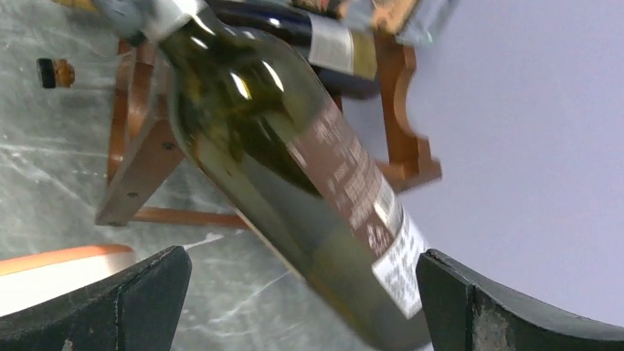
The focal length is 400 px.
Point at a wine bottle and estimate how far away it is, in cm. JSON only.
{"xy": [263, 132], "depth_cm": 16.9}
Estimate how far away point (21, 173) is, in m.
0.391
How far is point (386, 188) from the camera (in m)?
0.207
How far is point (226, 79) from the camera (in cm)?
16.6
